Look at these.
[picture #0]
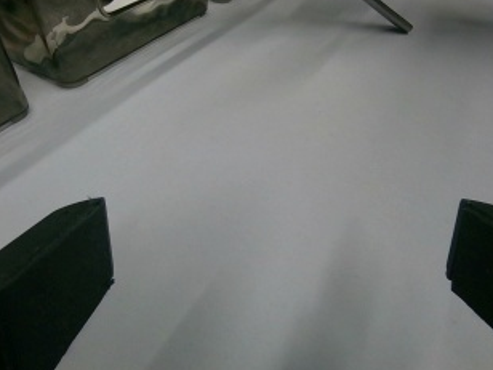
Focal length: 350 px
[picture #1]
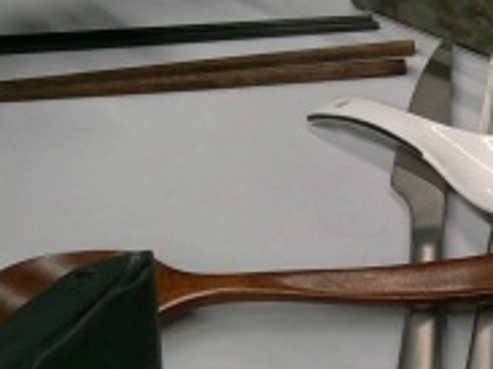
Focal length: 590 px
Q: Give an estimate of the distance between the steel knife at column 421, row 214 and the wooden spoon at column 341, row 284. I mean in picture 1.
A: 4.3 cm.
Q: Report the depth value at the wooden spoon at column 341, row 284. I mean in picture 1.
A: 16.6 cm.
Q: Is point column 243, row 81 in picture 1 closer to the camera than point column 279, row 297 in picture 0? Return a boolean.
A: False
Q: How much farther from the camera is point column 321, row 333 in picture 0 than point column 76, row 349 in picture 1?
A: 6.2 cm.
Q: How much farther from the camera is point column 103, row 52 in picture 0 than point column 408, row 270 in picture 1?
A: 5.4 cm.
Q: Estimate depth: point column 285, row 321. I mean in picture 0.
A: 13.3 cm.
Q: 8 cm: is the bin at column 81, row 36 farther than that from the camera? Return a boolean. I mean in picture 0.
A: True
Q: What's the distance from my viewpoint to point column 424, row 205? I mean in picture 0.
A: 17.8 cm.
